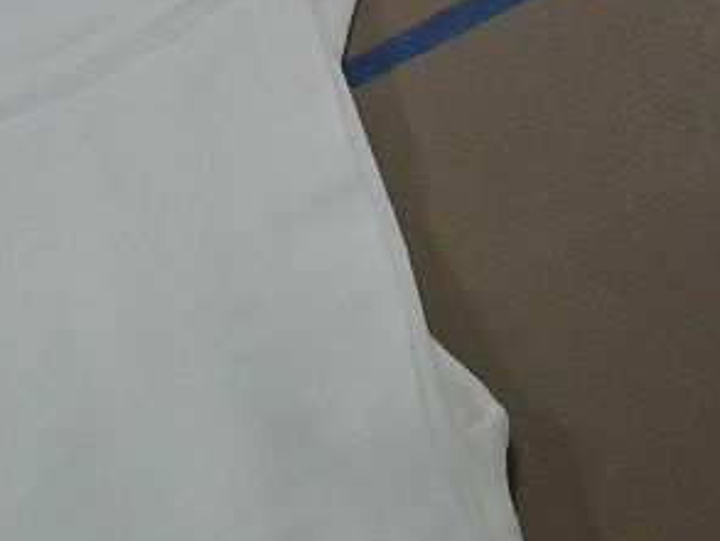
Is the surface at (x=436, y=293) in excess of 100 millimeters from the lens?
yes
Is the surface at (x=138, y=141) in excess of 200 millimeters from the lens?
yes
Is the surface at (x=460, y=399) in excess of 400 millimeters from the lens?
no
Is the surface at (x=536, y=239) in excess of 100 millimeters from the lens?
yes
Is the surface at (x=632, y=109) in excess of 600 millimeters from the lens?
no
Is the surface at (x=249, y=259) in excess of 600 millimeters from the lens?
no
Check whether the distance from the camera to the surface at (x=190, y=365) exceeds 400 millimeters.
no
